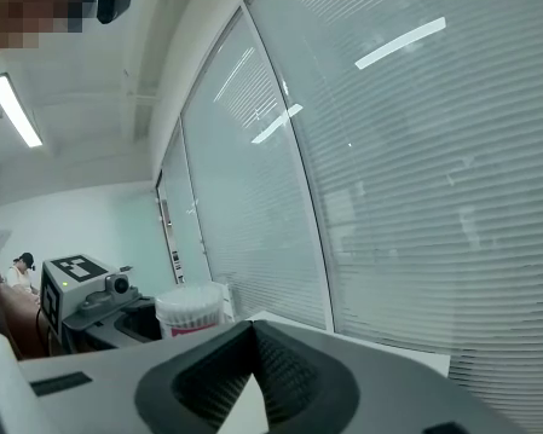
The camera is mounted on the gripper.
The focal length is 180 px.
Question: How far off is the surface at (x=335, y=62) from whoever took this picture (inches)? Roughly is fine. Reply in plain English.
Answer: The estimated depth of the surface at (x=335, y=62) from the camera is 17 in.

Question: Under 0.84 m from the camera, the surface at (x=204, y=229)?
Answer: Nope.

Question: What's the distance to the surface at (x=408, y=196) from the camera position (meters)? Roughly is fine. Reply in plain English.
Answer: Relative to the camera, the surface at (x=408, y=196) sits at a depth of 0.38 m.

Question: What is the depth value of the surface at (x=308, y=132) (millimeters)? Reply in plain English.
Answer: In this image, the depth of the surface at (x=308, y=132) is roughly 543 mm.

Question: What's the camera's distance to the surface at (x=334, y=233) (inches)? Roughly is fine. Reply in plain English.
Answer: The z-distance from the camera to the surface at (x=334, y=233) is 21 in.

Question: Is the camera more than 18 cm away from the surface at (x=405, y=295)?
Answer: Yep.

